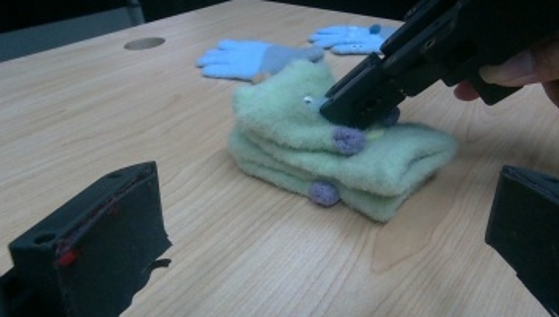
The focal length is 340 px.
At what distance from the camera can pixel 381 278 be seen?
14.3 centimetres

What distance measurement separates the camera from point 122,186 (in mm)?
76

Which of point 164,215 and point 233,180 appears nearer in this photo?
point 164,215

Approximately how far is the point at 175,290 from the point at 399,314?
9.2 cm

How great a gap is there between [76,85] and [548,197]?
375 millimetres

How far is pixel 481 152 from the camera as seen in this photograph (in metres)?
0.21

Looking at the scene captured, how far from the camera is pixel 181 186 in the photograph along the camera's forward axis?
0.20 metres

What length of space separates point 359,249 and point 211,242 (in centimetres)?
7.1

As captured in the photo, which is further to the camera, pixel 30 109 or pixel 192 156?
pixel 30 109

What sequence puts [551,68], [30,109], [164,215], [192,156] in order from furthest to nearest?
[30,109] > [192,156] > [164,215] > [551,68]

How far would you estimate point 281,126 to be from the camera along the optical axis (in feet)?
0.57

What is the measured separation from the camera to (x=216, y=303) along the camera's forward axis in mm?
139

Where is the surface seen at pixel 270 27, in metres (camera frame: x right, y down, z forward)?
(-0.012, -0.174, 0.458)

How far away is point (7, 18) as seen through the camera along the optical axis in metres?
1.10

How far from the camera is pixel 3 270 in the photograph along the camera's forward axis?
158mm

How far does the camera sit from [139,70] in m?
0.36

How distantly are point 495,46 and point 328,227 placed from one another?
4.16 inches

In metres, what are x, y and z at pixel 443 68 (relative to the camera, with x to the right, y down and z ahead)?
(0.071, -0.039, 0.145)

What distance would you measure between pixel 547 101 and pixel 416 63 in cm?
18.5

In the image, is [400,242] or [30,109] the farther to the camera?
[30,109]

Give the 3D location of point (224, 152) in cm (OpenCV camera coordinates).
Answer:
(-3.6, -0.4, 22.7)

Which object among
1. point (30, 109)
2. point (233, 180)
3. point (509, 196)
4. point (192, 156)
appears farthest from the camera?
point (30, 109)
